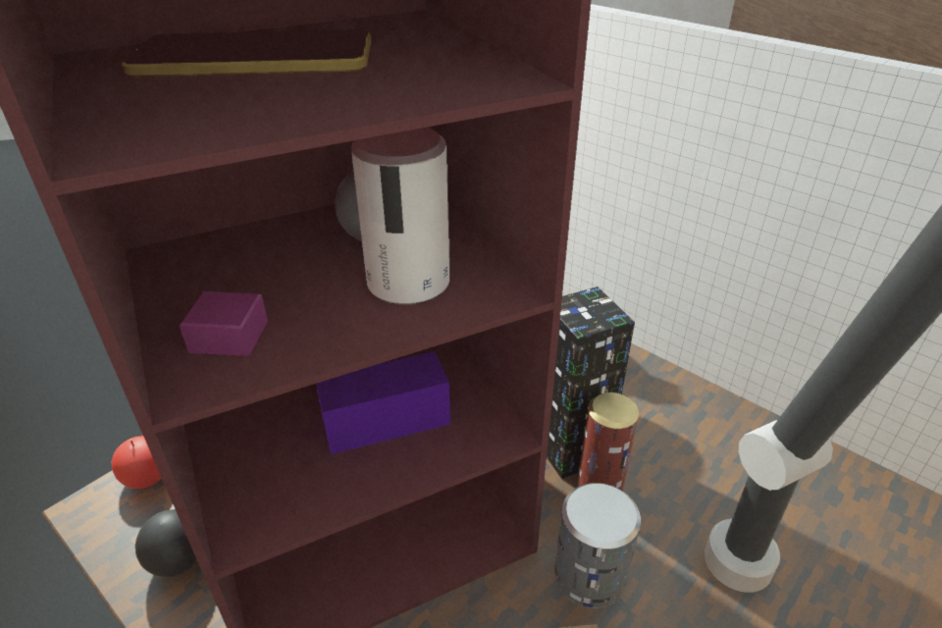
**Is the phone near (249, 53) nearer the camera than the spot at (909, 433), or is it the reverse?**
the phone near (249, 53)

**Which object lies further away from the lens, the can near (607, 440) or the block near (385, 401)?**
the can

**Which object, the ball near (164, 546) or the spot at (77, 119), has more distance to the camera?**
the ball near (164, 546)

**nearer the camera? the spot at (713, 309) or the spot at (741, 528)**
the spot at (741, 528)

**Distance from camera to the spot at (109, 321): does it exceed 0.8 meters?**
no

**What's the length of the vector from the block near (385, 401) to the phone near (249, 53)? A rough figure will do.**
roughly 0.30 meters

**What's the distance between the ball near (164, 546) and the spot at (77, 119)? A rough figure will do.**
roughly 0.45 meters

